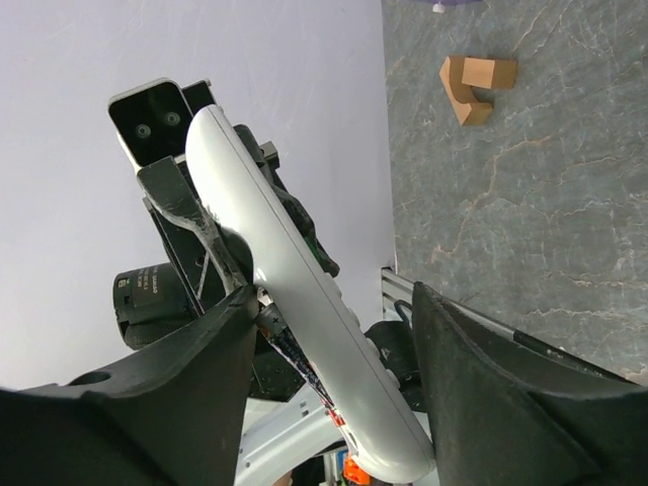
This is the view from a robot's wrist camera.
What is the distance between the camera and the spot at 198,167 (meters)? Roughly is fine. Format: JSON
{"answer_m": 0.16}
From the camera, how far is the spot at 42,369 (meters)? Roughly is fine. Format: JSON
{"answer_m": 0.66}
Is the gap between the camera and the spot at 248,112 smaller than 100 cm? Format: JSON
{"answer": true}
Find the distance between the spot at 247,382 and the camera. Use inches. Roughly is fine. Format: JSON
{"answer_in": 5}
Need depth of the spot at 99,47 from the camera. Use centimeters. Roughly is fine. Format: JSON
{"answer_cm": 63}
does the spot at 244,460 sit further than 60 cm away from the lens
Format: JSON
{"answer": false}
